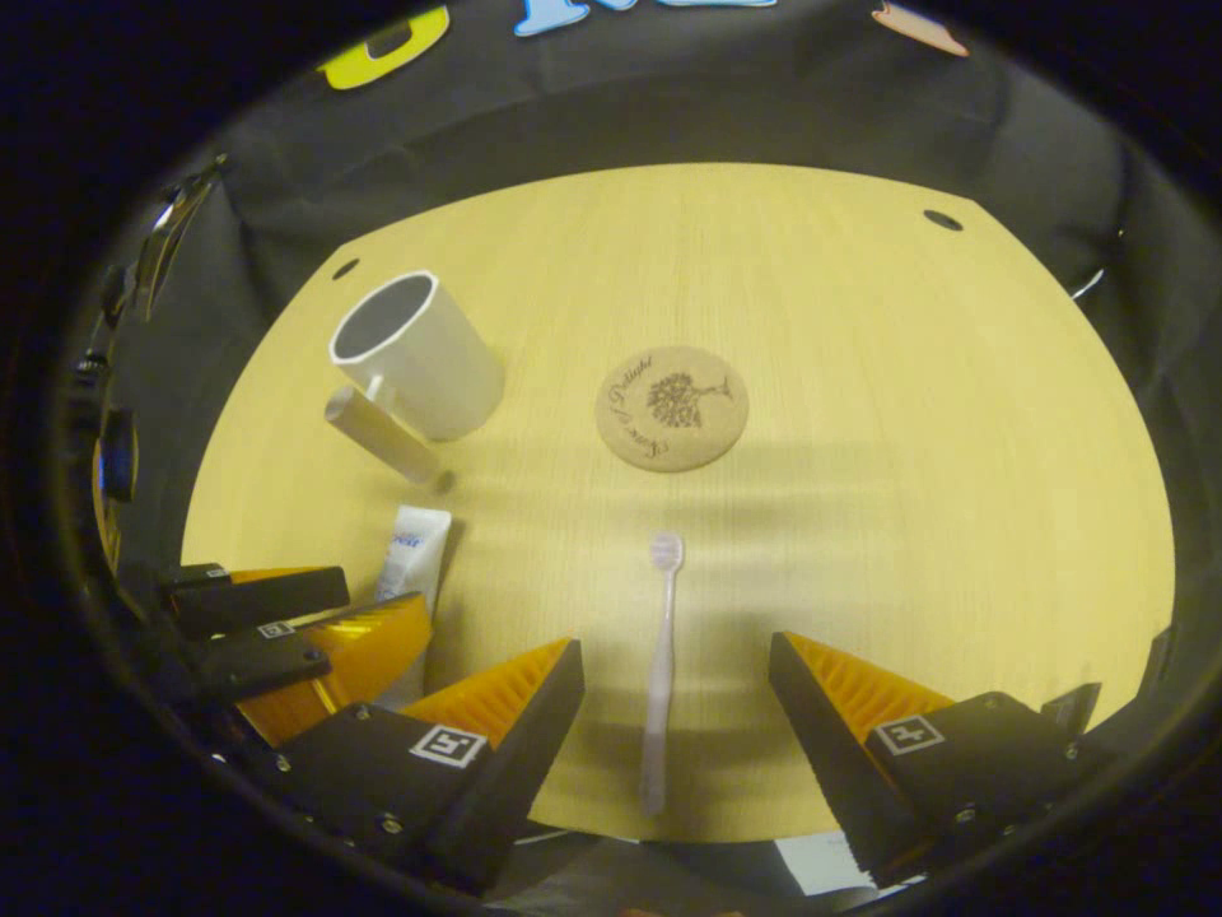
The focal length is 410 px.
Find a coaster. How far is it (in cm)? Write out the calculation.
Position in the image: (672, 399)
Opposite edges: (596, 408), (747, 408)
Size in pixels = 747 - 596 = 151 px
Physical size ~ 9.0 cm
Depth = focal length * physical size / size in pixels = 410 * 9.0 / 151 = 24.4 cm
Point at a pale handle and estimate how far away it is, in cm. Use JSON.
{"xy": [355, 415], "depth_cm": 13.4}
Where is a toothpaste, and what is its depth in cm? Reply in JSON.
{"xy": [411, 568], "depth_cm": 17.4}
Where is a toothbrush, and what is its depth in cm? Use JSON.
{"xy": [666, 543], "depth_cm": 20.5}
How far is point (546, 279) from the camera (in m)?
0.310
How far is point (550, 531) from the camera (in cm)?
21.3
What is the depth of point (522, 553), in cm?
20.9
